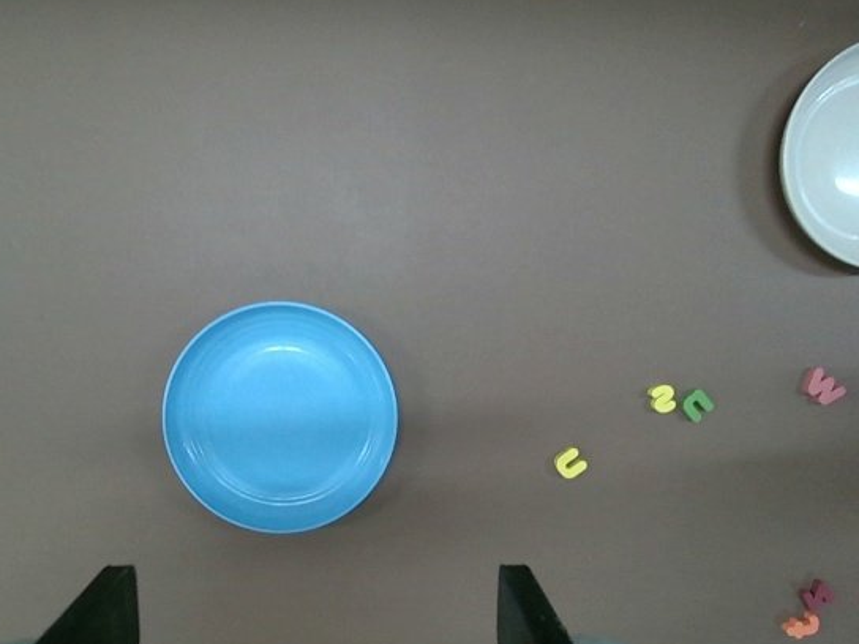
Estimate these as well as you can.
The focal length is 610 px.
Query: How wide is the blue plate from the gripper's point of view?
Result: Close to 198 mm.
Query: Work out how far the blue plate is from the camera's viewpoint.
Result: 532 mm or so.
